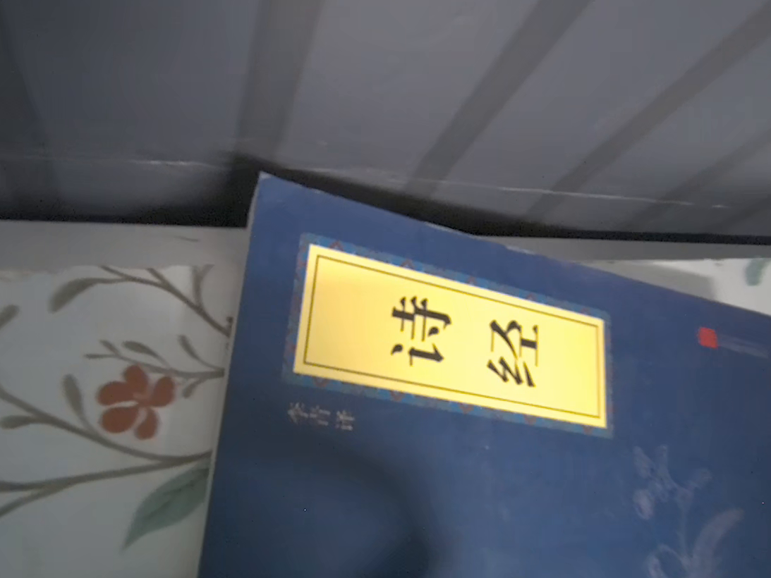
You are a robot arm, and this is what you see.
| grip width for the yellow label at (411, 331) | 3 centimetres |
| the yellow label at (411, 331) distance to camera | 12 centimetres |
